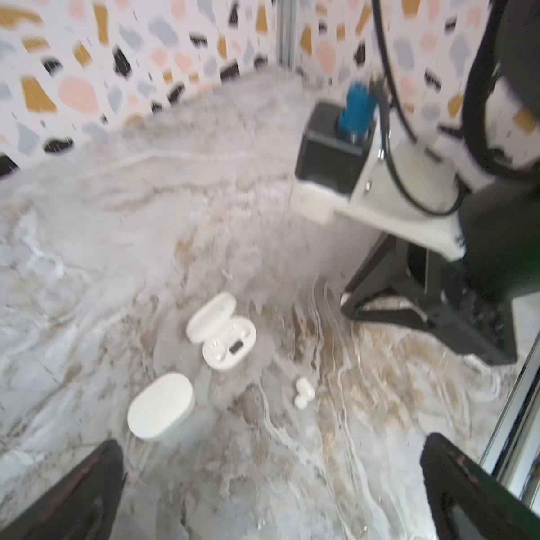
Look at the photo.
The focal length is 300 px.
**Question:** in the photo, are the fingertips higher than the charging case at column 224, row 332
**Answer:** No.

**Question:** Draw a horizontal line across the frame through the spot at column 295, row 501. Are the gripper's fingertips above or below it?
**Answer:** In the frame, the gripper's fingertips are above the spot at column 295, row 501.

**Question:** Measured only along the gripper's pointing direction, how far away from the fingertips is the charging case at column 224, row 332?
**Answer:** About 20.1 cm along the axis.

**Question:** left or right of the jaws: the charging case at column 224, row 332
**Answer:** I'd say left.

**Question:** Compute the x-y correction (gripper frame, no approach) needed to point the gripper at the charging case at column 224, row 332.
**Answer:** Go 4.6 cm left and 9.6 cm down.

